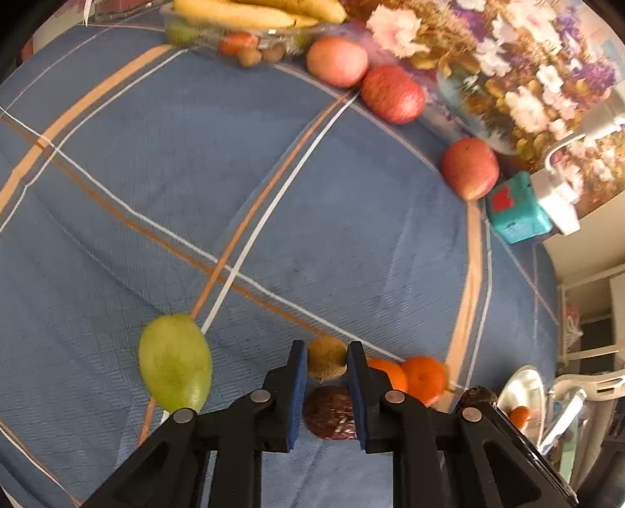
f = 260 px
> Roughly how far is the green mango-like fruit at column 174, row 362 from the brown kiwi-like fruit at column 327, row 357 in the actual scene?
6.9 cm
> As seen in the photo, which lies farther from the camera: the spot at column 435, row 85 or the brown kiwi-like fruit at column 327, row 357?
The spot at column 435, row 85
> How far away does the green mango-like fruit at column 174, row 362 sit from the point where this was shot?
9.1 cm
